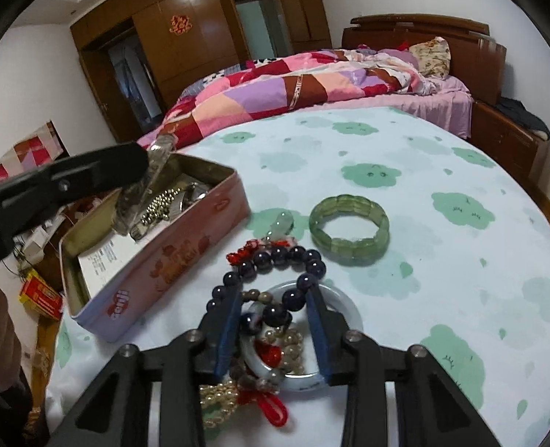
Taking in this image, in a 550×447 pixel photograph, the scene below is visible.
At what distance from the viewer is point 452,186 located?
18.0cm

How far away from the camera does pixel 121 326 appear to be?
14.0 cm

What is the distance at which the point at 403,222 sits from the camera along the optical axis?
0.557ft

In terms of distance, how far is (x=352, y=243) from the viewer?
0.500ft

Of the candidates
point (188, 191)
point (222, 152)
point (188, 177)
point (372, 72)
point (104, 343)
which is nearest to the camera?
point (104, 343)

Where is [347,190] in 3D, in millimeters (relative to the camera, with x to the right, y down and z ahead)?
(71, -33, 214)

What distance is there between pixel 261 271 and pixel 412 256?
118 mm

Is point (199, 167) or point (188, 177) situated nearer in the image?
point (199, 167)

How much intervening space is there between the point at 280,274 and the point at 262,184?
122 millimetres

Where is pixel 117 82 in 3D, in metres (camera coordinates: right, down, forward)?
(-2.640, -2.463, 2.544)

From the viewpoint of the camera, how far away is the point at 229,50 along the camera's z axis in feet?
7.806

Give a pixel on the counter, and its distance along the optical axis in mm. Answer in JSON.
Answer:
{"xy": [444, 265], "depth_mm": 131}

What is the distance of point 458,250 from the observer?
134 mm

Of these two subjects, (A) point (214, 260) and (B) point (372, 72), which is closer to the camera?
(A) point (214, 260)

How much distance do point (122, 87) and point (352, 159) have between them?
4.382 m

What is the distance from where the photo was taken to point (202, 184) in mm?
265

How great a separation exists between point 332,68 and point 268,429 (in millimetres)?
1303

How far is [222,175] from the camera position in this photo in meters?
0.224
